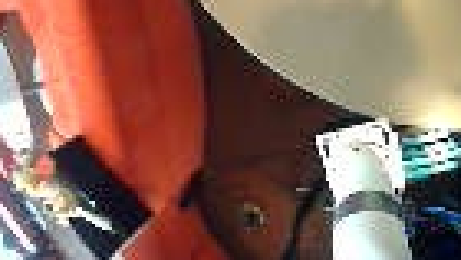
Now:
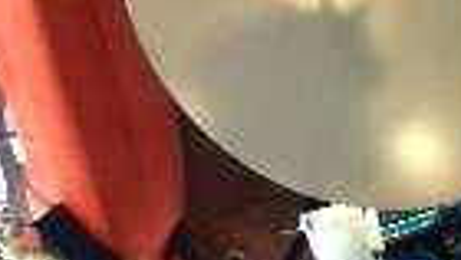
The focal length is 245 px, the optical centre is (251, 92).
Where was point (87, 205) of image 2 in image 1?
[105, 136]
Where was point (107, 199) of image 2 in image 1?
[125, 131]
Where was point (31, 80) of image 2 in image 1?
[59, 14]
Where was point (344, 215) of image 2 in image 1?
[365, 138]
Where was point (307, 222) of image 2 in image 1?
[324, 145]
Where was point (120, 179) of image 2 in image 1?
[140, 112]
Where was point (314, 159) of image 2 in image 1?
[333, 60]
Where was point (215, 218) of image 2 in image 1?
[234, 170]
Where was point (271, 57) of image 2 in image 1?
out of view
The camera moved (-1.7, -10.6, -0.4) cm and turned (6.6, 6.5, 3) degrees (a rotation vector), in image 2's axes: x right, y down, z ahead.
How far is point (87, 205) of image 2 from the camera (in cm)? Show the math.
In image 1: (105, 136)
Lens distortion: too large to triangulate
Estimated depth ~ 61.4 cm
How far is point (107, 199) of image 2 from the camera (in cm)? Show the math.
In image 1: (125, 131)
Lens distortion: too large to triangulate
Estimated depth ~ 63.5 cm
